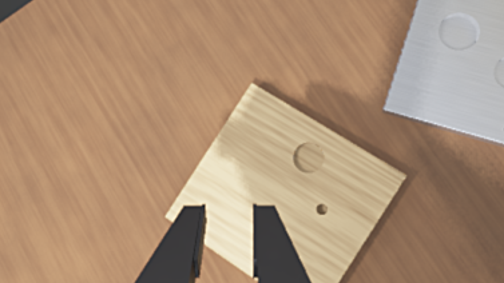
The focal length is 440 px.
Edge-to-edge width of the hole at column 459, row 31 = 3 cm
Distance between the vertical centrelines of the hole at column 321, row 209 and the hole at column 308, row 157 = 4 cm
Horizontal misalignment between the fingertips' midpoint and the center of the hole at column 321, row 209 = 4 cm
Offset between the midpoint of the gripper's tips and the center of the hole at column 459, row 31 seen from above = 18 cm
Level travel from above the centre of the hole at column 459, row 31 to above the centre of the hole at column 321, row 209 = 16 cm
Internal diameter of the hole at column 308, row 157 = 2 cm
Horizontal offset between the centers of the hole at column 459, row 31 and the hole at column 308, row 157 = 14 cm
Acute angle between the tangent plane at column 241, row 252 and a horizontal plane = 0 degrees
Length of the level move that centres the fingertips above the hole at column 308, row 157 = 5 cm
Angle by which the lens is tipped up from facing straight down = 12 degrees
